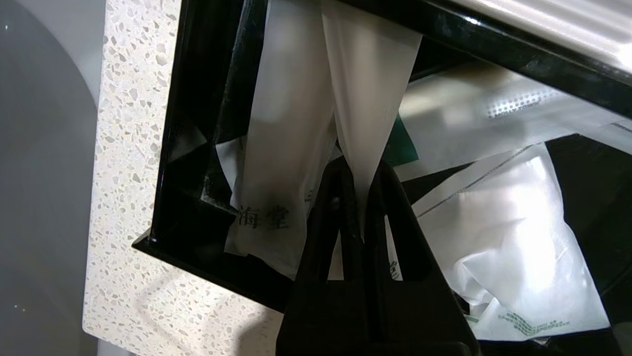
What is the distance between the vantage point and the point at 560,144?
139mm

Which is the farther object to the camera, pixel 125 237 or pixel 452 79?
pixel 125 237

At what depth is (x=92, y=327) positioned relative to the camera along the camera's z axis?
0.271m

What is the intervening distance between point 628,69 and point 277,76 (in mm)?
102

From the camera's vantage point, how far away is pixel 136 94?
0.188 m

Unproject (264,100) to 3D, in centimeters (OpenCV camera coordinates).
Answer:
(-1.9, -2.9, 13.7)

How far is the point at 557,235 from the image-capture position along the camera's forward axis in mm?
138

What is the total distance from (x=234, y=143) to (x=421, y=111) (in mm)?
88

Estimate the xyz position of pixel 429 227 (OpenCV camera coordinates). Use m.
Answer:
(0.047, 0.020, 0.146)

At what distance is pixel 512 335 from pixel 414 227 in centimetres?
10.1

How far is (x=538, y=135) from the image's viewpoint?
0.131 meters

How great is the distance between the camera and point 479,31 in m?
0.088

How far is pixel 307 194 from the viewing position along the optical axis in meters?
0.147

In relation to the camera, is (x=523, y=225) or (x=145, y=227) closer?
(x=523, y=225)

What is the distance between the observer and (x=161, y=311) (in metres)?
0.249

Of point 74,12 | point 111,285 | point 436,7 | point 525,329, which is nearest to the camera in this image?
point 436,7
